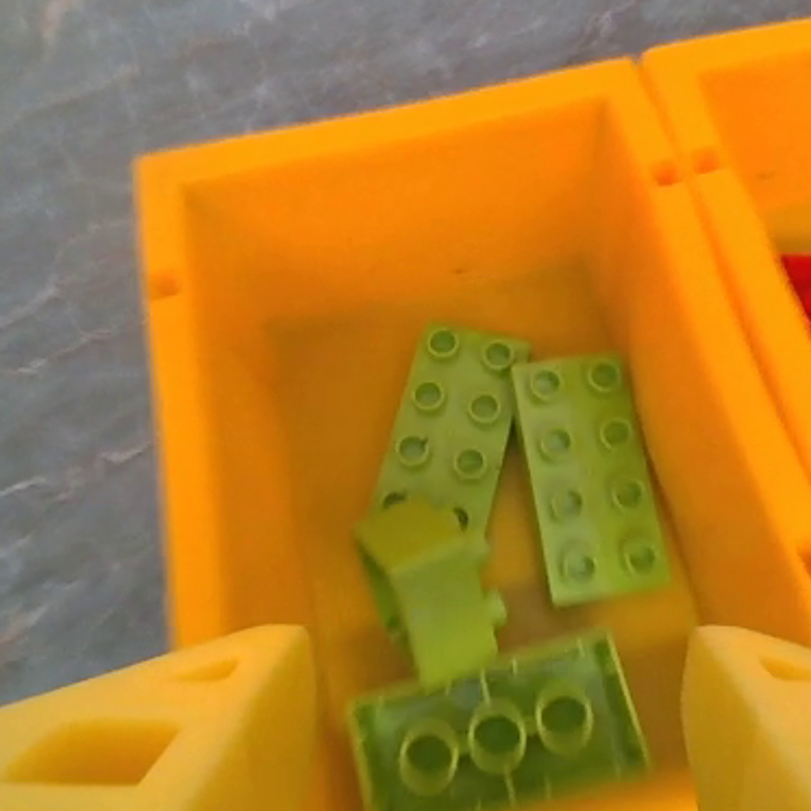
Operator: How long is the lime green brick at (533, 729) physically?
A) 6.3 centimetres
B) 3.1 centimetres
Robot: A)
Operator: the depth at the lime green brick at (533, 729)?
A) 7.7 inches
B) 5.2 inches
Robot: A)
